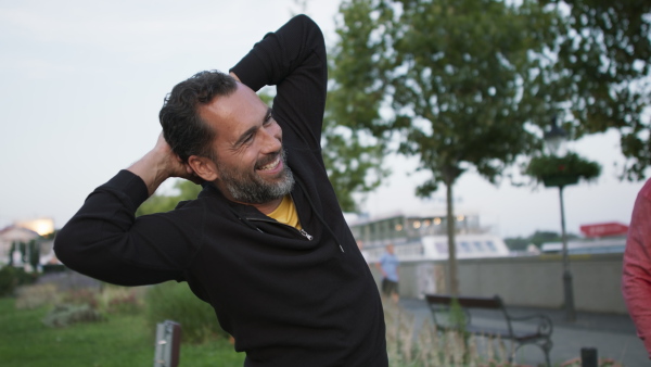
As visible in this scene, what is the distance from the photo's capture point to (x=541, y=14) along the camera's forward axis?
13.9 m

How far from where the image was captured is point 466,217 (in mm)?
53188

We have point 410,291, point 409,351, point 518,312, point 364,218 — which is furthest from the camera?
point 364,218

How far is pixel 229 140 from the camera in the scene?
2.06m

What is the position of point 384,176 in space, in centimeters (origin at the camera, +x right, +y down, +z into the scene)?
(240, -29, 2828)

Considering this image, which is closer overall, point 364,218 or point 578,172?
point 578,172

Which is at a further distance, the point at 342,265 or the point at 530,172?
the point at 530,172

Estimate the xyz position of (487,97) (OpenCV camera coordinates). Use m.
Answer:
(4.22, -2.24, 18.12)

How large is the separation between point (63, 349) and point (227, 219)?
907 cm

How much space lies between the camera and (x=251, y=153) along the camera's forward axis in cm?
206

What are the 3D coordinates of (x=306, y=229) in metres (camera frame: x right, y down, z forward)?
(-0.06, 0.14, 2.15)

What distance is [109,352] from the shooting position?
32.0 ft

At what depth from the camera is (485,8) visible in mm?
18469

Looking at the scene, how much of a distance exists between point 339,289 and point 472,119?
16.5 m

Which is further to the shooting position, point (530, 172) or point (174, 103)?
point (530, 172)

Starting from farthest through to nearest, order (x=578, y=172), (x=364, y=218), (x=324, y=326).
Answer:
(x=364, y=218) → (x=578, y=172) → (x=324, y=326)

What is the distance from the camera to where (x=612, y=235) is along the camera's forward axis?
4838 centimetres

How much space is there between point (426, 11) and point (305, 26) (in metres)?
16.4

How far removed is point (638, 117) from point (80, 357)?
895 cm

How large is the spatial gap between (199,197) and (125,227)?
31cm

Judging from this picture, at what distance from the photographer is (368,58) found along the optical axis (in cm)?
1897

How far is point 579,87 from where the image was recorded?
1135 cm

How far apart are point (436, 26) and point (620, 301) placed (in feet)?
26.4
